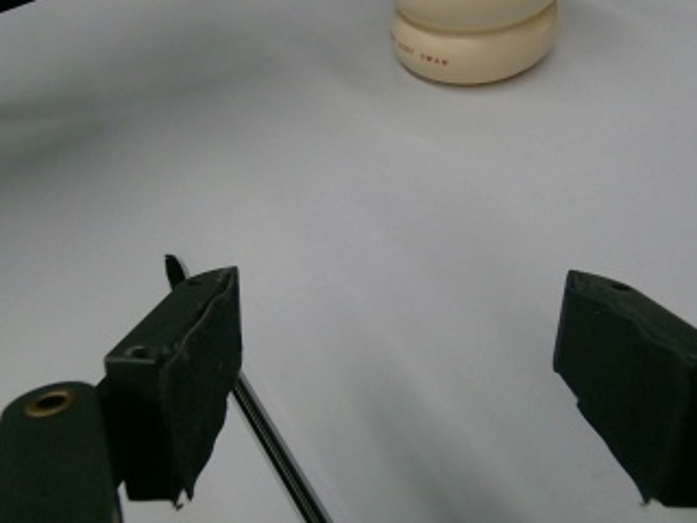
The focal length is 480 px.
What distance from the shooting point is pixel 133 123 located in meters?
0.322

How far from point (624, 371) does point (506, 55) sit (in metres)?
0.235

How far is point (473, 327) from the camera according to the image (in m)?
0.188

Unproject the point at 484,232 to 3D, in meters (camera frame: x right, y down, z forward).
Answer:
(0.062, -0.013, 0.216)

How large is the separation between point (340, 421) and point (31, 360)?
5.78 inches

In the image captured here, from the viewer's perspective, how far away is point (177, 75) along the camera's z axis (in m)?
0.353

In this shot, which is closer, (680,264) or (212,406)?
(212,406)

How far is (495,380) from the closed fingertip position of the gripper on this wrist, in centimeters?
8.5

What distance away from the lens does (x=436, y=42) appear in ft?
0.872

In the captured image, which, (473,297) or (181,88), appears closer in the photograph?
(473,297)

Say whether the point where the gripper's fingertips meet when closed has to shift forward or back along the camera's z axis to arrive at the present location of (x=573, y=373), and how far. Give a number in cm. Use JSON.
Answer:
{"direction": "back", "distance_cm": 2.0}

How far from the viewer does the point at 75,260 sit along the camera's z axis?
250 millimetres

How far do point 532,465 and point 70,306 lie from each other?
215mm

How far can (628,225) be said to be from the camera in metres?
0.205

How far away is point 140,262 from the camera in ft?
0.792

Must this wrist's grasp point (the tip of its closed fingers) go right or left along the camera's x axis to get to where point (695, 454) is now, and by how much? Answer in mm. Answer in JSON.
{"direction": "right", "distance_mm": 40}

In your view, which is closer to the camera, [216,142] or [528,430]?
[528,430]

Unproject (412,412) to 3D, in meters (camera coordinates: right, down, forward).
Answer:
(0.023, 0.055, 0.172)

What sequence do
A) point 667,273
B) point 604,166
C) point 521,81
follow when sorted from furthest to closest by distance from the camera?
point 521,81 > point 604,166 > point 667,273

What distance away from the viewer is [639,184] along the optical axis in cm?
21.8

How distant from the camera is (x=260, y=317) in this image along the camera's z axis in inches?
8.21

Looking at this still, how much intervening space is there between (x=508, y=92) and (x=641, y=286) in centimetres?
14.3

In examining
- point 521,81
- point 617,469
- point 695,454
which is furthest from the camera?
point 521,81

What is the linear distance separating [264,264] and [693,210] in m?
0.194

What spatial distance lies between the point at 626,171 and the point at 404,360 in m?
0.144

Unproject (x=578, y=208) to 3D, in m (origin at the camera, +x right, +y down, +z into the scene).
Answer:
(0.106, -0.025, 0.216)

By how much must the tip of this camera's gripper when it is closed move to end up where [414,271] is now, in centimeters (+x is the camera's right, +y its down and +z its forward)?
(2.0, -0.2, 9.7)
